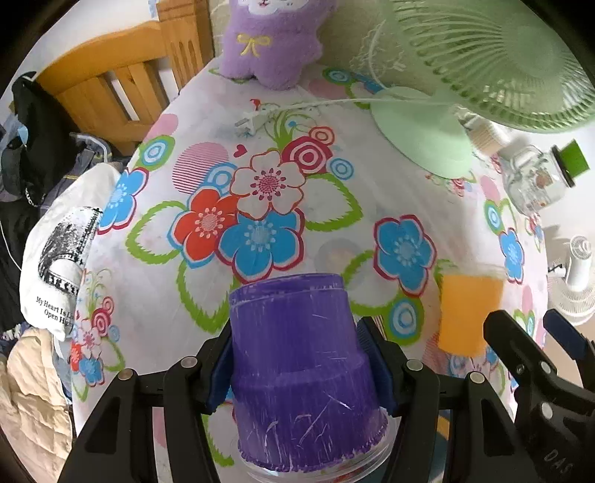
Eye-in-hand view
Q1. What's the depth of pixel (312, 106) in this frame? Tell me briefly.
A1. About 24.0 centimetres from the camera.

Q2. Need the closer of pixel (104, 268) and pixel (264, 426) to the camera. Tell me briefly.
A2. Closer: pixel (264, 426)

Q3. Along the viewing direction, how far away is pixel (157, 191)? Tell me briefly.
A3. Estimated at 19.3 centimetres.

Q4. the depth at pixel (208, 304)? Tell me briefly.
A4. Close to 17.7 centimetres.

